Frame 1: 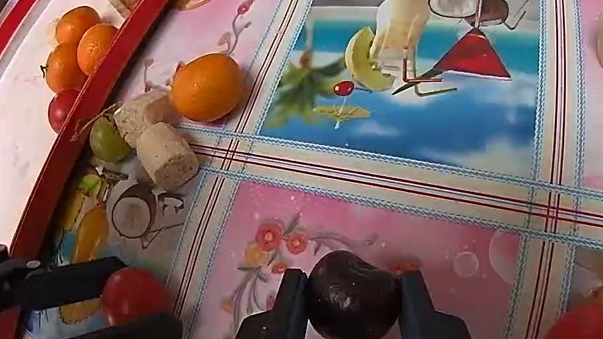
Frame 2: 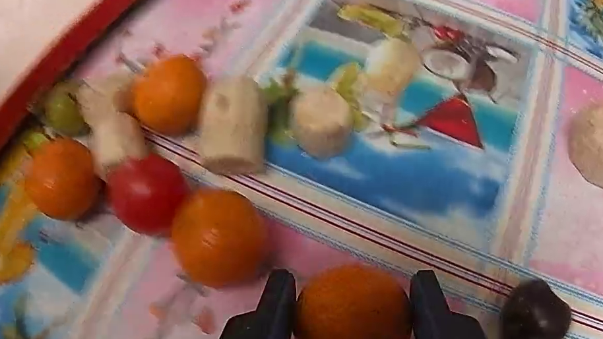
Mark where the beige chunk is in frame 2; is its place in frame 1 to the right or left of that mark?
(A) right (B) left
B
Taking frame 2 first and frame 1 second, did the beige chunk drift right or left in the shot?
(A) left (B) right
A
